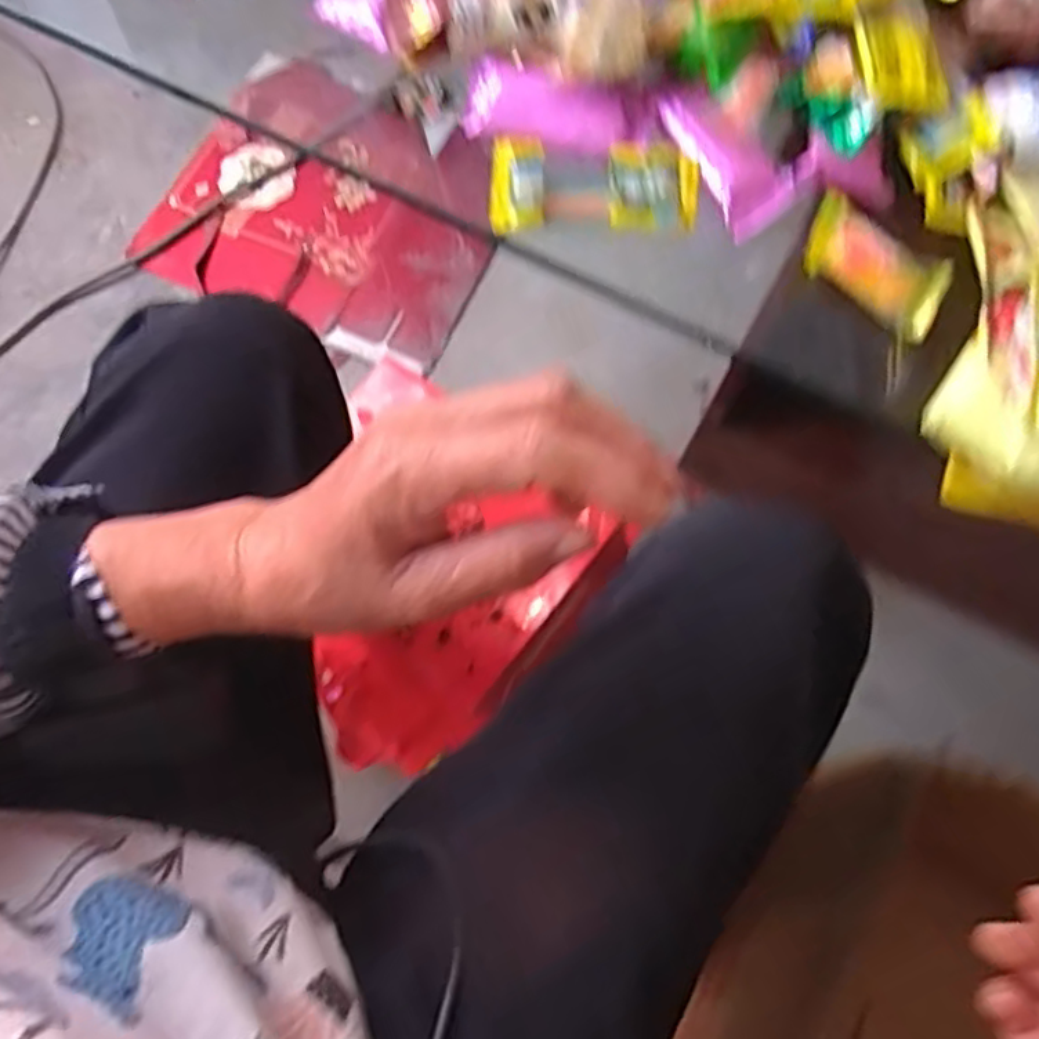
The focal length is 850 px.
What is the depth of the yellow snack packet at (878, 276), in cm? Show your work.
Opposite edges: (810, 226), (940, 307)
Actual size ~ 7.2 cm
Size in the image = sqrt((940 - 810)**2 + (307 - 226)**2) = 153 px
Depth = focal length * actual size / size in the image = 850 * 7.2 / 153 = 40.0 cm
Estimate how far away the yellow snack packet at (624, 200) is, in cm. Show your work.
Opposite edges: (489, 186), (700, 186)
Actual size ~ 10.4 cm
Size in the image = 700 - 489 = 211 px
Depth = focal length * actual size / size in the image = 850 * 10.4 / 211 = 41.9 cm
